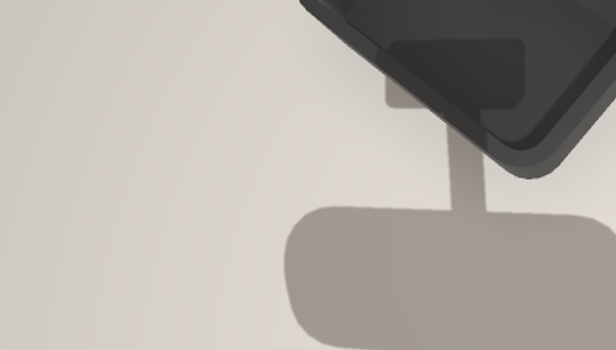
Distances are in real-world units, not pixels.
How long would a straight line from the spot at pixel <42, 258> to the spot at pixel <478, 277> be?
Answer:
Straight line: 11 inches.
Distance of the bin at <479, 6> from the lens?
Answer:
I'd estimate 14 inches.
Does the spot at pixel <542, 301> sit beyond the 7 inches mark from the camera?
Answer:
Yes
